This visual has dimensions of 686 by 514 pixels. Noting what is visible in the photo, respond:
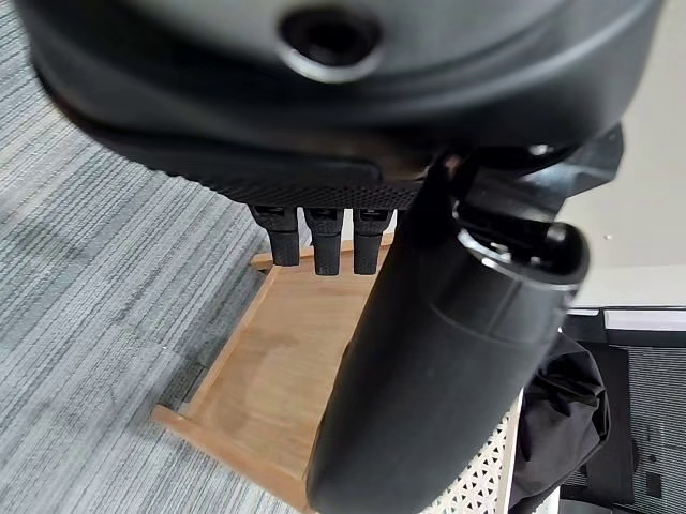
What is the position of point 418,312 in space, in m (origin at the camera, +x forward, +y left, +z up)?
(0.059, -0.011, -0.008)

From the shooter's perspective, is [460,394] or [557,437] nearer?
[460,394]

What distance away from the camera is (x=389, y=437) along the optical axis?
2.78 inches

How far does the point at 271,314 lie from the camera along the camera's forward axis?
1.839ft

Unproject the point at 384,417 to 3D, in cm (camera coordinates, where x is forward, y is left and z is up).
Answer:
(6.9, -0.5, -3.1)

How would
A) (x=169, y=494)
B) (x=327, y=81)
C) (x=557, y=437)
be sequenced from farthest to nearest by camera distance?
1. (x=169, y=494)
2. (x=557, y=437)
3. (x=327, y=81)

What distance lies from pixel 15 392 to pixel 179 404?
0.24 metres

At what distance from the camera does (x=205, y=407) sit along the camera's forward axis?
52.6cm

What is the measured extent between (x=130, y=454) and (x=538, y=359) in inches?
28.72

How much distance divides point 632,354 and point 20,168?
1.24 metres

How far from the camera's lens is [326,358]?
0.43m

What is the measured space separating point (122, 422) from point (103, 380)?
3.20 inches

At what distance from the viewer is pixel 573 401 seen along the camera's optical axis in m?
0.47

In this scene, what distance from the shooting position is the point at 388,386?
0.215ft

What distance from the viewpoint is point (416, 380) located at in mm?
63

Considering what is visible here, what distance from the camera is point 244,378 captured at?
0.51m

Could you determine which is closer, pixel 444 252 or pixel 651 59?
pixel 444 252

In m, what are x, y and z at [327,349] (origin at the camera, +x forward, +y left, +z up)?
(0.436, 0.042, -0.108)

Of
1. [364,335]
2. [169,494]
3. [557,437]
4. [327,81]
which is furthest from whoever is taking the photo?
[169,494]

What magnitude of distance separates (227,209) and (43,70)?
2.319 ft

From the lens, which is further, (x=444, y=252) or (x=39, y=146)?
(x=39, y=146)

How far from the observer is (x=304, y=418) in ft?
1.29

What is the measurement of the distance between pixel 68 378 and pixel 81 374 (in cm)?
1.8
